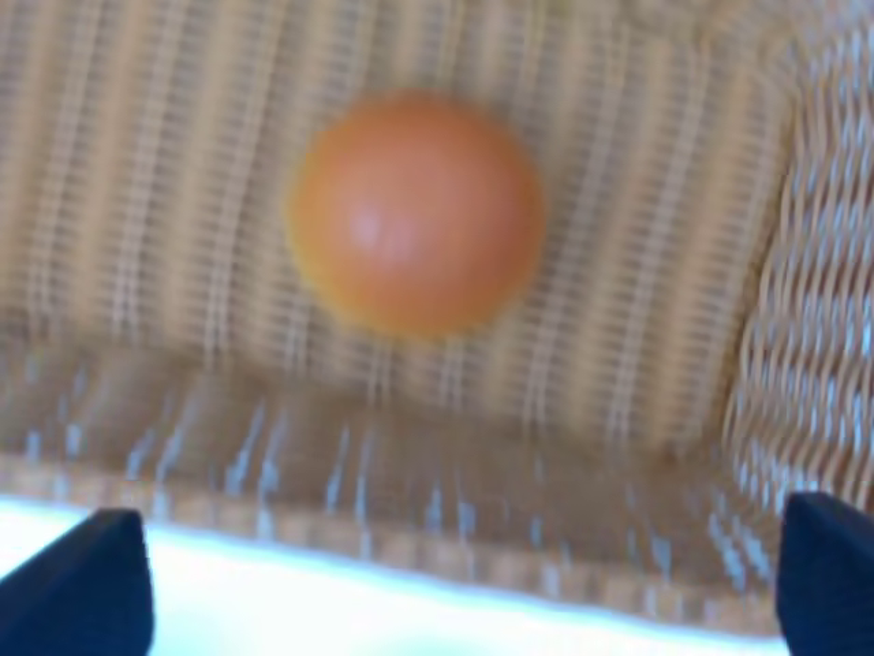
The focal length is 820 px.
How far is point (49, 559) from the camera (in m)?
0.10
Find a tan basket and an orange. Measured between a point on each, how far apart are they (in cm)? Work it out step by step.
Tan basket: at (602, 450), depth ≈ 24.1 cm
Orange: at (417, 222), depth ≈ 19.2 cm
Difference in the image plane ≈ 8.0 cm
Depth difference = 24.1 − 19.2 = 4.9 cm
Distance = √(difference in the image plane² + depth difference²) = √(8.0² + 4.9²) = 9.4 cm
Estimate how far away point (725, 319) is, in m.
0.24
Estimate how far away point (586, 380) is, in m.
0.24
